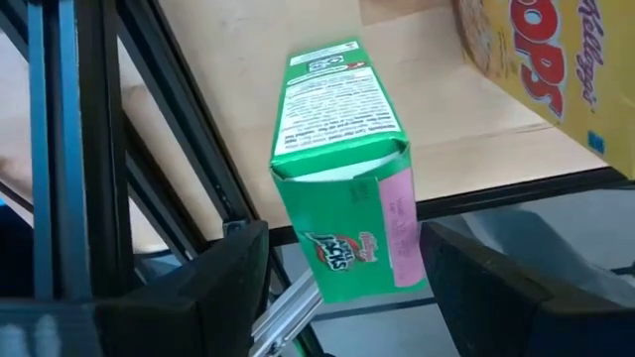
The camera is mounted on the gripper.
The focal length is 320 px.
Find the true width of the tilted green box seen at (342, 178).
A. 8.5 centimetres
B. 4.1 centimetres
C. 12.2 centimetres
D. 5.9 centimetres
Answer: B
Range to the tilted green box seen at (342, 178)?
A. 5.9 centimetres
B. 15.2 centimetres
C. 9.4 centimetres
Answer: C
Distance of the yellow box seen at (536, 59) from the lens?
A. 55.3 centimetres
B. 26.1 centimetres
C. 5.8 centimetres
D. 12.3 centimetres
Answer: D
